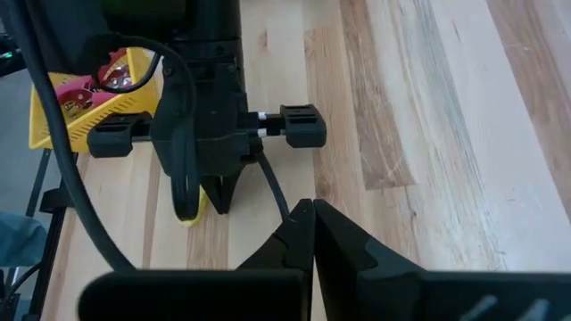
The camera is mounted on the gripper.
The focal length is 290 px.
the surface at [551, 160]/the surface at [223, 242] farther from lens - The surface at [223, 242]
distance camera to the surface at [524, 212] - 207 millimetres
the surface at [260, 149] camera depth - 241 millimetres
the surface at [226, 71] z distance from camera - 197 millimetres
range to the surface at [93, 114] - 317 millimetres
